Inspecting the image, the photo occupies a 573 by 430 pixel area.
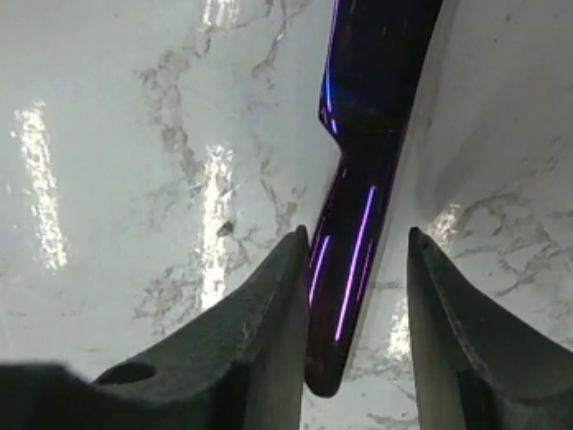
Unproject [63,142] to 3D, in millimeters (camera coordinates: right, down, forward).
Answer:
(-55, -18, 168)

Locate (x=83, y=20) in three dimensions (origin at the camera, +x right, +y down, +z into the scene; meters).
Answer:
(-0.043, -0.042, 0.141)

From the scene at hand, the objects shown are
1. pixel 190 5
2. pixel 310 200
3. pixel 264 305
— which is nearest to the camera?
pixel 264 305

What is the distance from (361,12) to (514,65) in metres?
0.032

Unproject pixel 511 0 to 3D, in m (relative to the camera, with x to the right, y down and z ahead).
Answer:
(0.041, -0.039, 0.112)

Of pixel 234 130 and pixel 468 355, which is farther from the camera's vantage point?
pixel 234 130

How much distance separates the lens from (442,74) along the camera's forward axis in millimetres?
126

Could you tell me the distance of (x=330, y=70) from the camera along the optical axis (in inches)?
5.09

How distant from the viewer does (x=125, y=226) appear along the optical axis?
0.601ft

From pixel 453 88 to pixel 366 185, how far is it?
0.104ft

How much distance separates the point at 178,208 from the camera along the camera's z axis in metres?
0.173

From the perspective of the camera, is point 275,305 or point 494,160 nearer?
point 275,305

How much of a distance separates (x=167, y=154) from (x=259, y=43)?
0.137 feet

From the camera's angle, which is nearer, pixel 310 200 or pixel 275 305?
pixel 275 305

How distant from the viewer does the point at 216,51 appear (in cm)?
13.7

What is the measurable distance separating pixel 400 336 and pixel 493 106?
0.266ft

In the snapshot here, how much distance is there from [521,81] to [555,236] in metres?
0.043

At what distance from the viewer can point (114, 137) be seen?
0.162 metres

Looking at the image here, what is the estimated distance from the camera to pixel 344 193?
150 mm

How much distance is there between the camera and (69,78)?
153 millimetres

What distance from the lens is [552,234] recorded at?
0.145m

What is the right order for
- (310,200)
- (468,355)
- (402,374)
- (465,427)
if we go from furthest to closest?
(402,374) > (310,200) > (468,355) > (465,427)

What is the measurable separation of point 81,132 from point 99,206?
0.025 m
